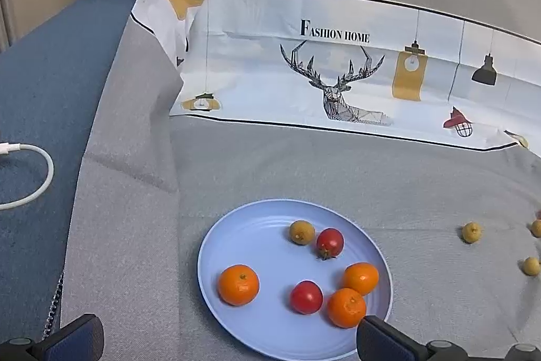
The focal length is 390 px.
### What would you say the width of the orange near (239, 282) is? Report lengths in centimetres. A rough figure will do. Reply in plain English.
The width of the orange near (239, 282) is 4 centimetres.

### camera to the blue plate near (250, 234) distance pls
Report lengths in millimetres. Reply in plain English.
Looking through the camera, the blue plate near (250, 234) is about 412 millimetres away.

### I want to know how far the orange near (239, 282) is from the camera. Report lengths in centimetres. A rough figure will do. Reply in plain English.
Measured from the camera, the orange near (239, 282) is 34 centimetres away.

